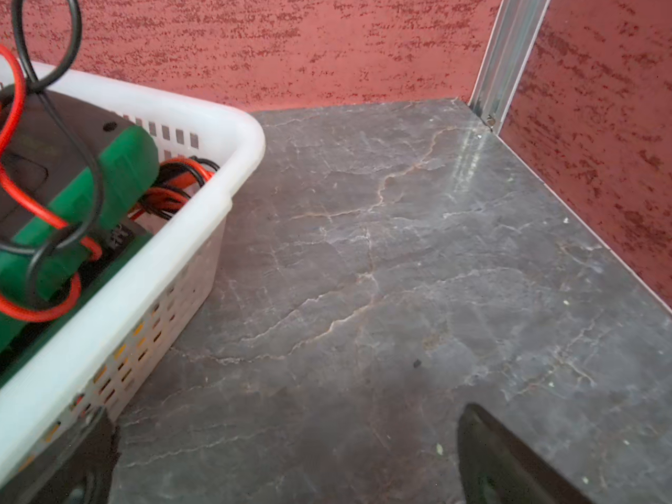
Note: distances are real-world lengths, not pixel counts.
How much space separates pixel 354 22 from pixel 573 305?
13.10 inches

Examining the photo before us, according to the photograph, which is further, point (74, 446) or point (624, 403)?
point (624, 403)

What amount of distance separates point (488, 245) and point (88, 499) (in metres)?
0.271

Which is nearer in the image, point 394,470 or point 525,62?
point 394,470

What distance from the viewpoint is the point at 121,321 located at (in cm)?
9.4

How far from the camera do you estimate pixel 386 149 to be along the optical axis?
0.363 m

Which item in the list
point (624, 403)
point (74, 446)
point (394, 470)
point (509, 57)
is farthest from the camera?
point (509, 57)

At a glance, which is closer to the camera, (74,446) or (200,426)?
(74,446)

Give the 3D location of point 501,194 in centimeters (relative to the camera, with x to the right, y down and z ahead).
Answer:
(13.8, -4.7, 32.5)

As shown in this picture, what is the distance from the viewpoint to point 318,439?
0.594 ft

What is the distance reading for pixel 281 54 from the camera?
398 mm

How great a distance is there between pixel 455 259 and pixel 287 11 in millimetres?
302

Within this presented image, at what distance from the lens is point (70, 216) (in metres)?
0.102

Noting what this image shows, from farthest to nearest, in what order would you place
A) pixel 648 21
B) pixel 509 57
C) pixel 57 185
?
pixel 509 57, pixel 648 21, pixel 57 185

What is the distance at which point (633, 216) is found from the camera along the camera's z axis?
1.127 ft

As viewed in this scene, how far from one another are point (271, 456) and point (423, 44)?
434 mm

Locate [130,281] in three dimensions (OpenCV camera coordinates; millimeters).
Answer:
(-64, 9, 101)

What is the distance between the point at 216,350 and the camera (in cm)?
20.4

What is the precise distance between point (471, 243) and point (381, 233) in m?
0.066

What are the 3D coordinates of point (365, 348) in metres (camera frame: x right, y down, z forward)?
(0.015, 0.052, 0.216)

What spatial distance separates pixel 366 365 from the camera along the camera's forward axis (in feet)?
0.687

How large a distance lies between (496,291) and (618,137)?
0.204 m

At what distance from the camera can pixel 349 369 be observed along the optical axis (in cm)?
20.7
